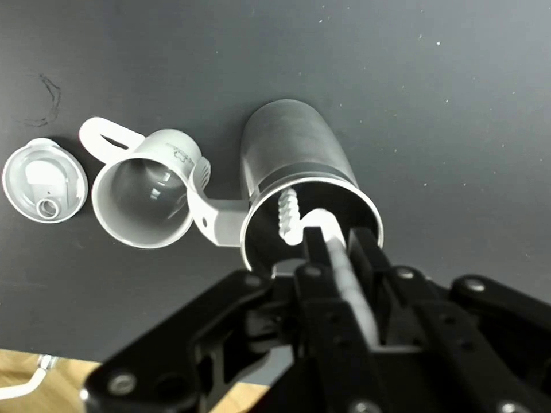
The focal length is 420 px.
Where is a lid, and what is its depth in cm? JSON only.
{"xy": [43, 175], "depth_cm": 45.5}
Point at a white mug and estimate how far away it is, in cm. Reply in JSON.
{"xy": [140, 184], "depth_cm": 40.8}
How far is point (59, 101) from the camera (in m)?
0.436
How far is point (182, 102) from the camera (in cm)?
44.0
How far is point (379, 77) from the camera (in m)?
0.434
